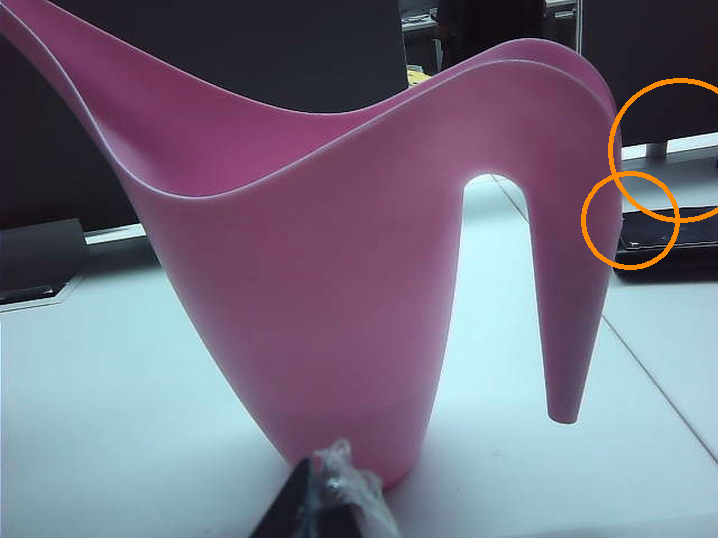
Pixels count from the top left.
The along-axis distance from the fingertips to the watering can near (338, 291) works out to 3.6 inches.
